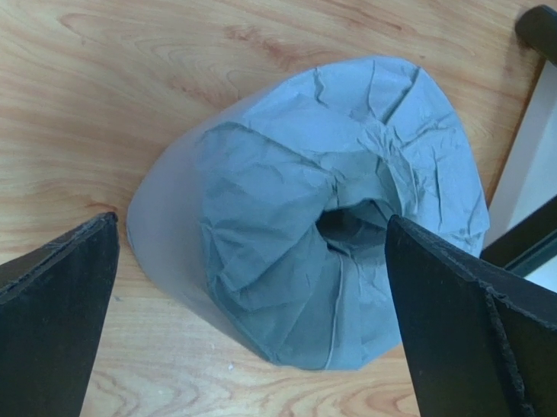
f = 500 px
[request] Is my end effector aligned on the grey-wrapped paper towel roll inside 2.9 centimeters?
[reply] Yes.
